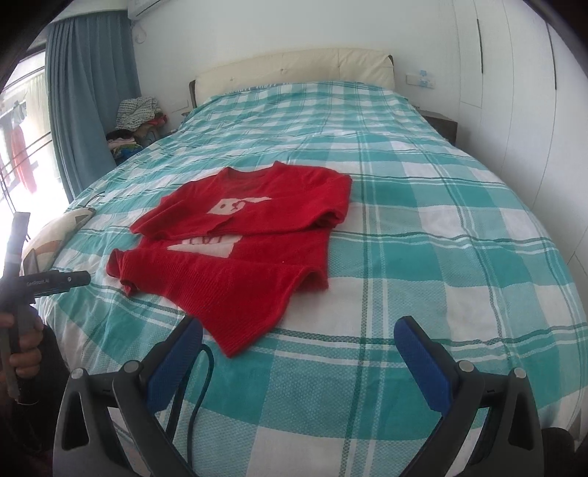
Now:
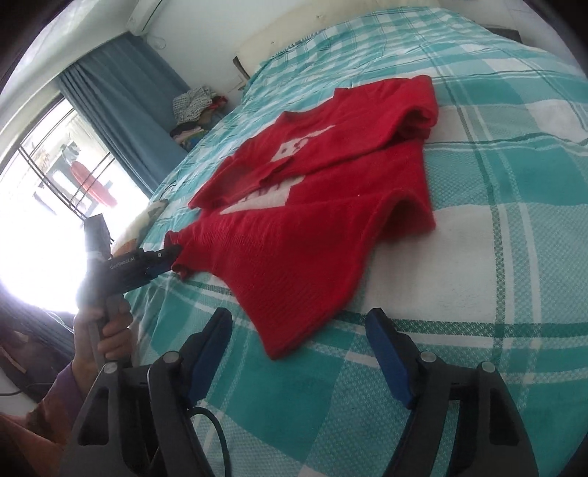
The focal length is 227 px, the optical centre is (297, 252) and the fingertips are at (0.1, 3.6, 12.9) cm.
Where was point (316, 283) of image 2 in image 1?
[254, 312]
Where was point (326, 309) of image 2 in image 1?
[261, 329]
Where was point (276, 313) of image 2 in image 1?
[227, 329]
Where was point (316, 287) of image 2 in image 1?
[254, 314]
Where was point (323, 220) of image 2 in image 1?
[261, 276]
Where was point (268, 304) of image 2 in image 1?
[221, 324]
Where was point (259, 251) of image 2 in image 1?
[213, 289]
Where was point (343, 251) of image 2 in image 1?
[272, 295]
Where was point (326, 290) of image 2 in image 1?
[261, 316]
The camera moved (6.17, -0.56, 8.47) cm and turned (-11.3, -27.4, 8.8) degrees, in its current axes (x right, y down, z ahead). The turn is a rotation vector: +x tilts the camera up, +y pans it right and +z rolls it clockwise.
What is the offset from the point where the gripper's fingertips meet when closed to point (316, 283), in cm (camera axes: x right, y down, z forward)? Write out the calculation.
Same point in image 1: (254, 312)
Lens distortion: small
Corrected for the turn = (254, 312) rotated by (11.3, 27.4, -8.8) degrees = (371, 264)
Disparity in x = 371 - 316 = 55 px
Pixels from centre = 371 - 297 = 74 px
Depth = (focal length * move right - pixels from centre * move ahead) / disparity = (227 * 6.17 - 74 * 8.47) / 55 = (1400.59 - 626.78) / 55 = 773.81 / 55 = 14.1 cm
Right of the camera = (x - centre x) * depth / focal length = (316 - 297) * 14.1 / 227 = 1.2 cm
Down from the camera = (y - centre y) * depth / focal length = (283 - 252) * 14.1 / 227 = 1.9 cm
From the fingertips = (right, down, depth) - fingertips = (1.2, 1.9, 14.1) - (0.1, 3.6, 12.9) = (1.1, -1.7, 1.2) cm
If I closed now, would that point be between the fingertips? no
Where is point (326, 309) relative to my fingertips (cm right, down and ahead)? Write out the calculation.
Same point in image 1: (261, 329)
Lens distortion: small
Corrected for the turn = (261, 329) rotated by (11.3, 27.4, -8.8) degrees = (381, 280)
Disparity in x = 381 - 326 = 55 px
Pixels from centre = 381 - 297 = 84 px
Depth = (focal length * move right - pixels from centre * move ahead) / disparity = (227 * 6.17 - 84 * 8.47) / 55 = (1400.59 - 711.48) / 55 = 689.11 / 55 = 12.5 cm
Right of the camera = (x - centre x) * depth / focal length = (326 - 297) * 12.5 / 227 = 1.6 cm
Down from the camera = (y - centre y) * depth / focal length = (309 - 252) * 12.5 / 227 = 3.1 cm
From the fingertips = (right, down, depth) - fingertips = (1.6, 3.1, 12.5) - (0.1, 3.6, 12.9) = (1.5, -0.5, -0.4) cm
If I closed now, would that point be between the fingertips? yes
